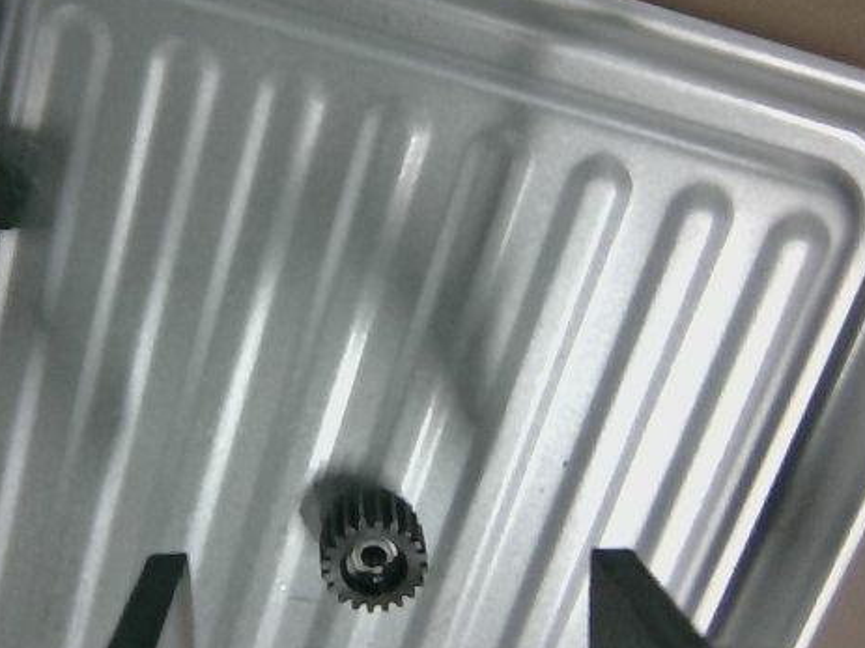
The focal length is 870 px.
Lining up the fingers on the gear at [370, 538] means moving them 0.2 centimeters to the left and 0.4 centimeters up.
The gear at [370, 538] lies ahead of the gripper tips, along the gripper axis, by 1.3 centimeters.
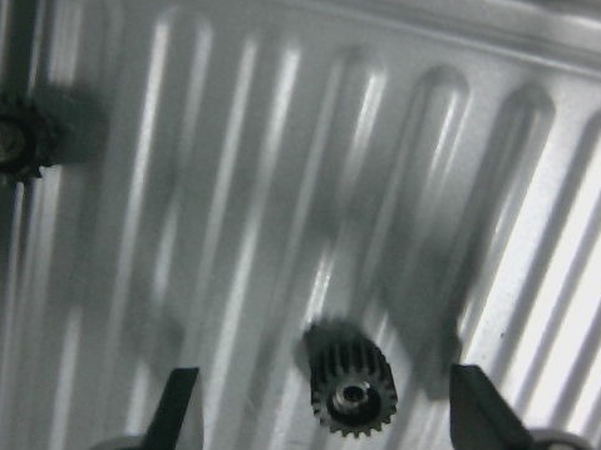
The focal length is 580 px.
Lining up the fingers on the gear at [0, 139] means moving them 7.3 centimeters to the left and 7.1 centimeters up.
